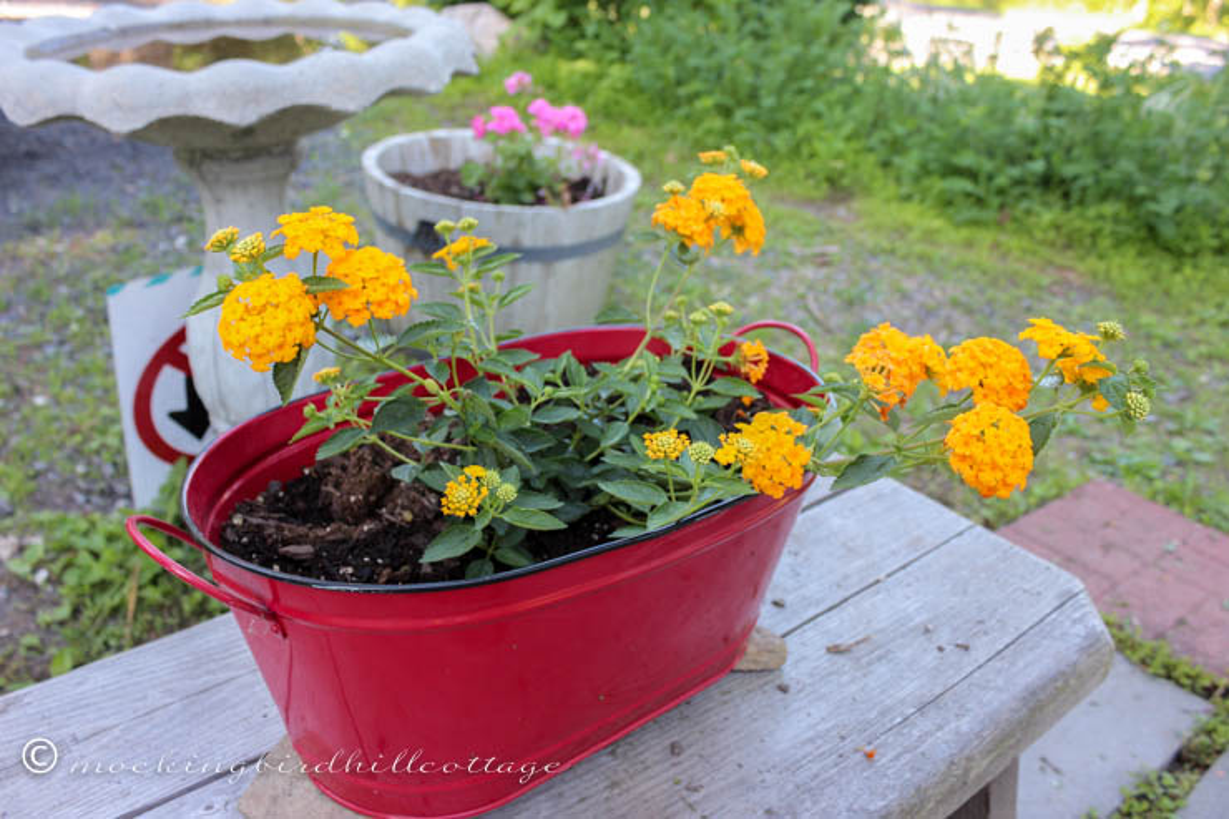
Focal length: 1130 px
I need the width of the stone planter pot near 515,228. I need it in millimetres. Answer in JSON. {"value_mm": 401}
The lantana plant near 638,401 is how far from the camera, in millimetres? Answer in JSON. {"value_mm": 812}
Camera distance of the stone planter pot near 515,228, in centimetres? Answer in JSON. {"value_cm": 162.0}
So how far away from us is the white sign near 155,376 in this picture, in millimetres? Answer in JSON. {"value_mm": 1411}
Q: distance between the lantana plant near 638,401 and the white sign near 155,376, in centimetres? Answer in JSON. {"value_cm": 84.1}
